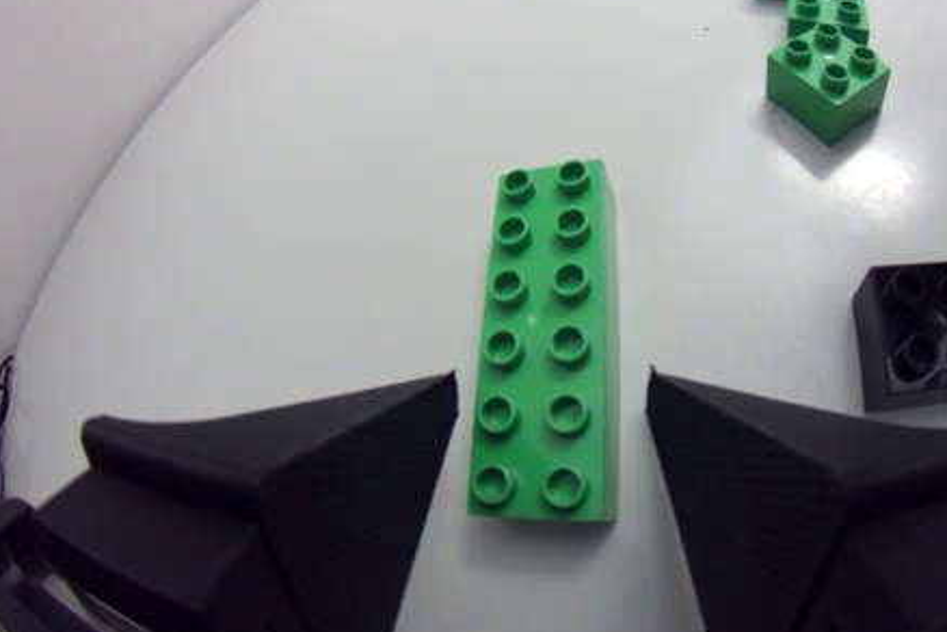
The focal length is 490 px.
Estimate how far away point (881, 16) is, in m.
0.158
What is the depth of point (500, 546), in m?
0.110
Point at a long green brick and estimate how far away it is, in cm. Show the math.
Pixel: (543, 336)
Edge pixels: (478, 340), (617, 340)
Size in the image = 617 − 478 = 139 px
Real size ≈ 3.2 cm
Distance from the camera = focal length × real size ÷ size in the image = 490 × 3.2 ÷ 139 = 11.3 cm
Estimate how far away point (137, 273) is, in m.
0.237
